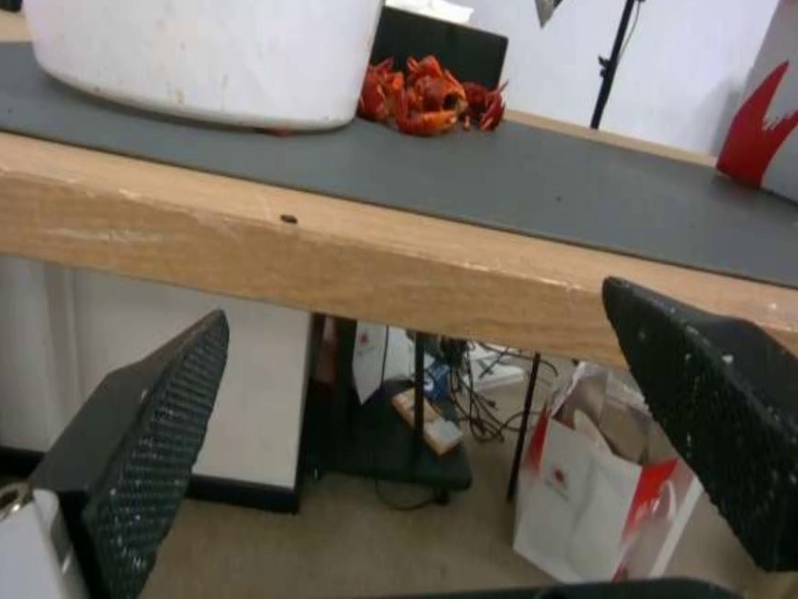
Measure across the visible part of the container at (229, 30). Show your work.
Physical size: about 17.3 cm
Edges: (30, 30), (374, 30)
Size in the image = 374 - 30 = 344 px
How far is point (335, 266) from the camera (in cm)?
14.2
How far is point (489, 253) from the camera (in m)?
0.153
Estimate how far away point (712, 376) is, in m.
0.081
